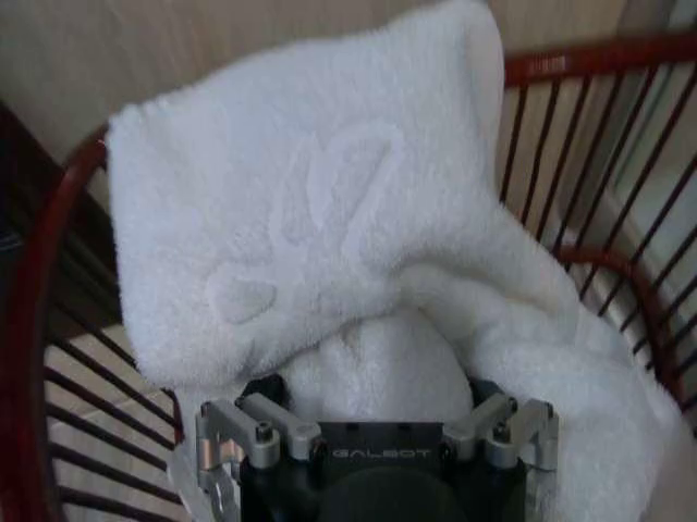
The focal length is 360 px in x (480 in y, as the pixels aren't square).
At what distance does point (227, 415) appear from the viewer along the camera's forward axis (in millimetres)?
137

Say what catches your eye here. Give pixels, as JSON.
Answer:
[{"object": "red rim bars", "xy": [566, 143]}]
